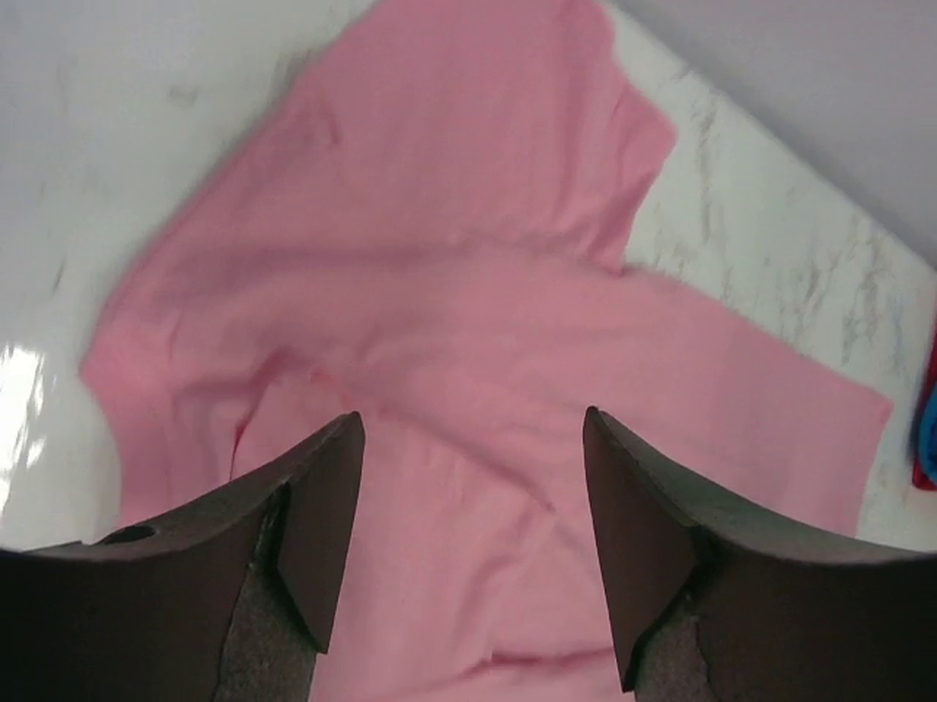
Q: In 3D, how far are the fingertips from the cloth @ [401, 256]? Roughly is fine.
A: 16 centimeters.
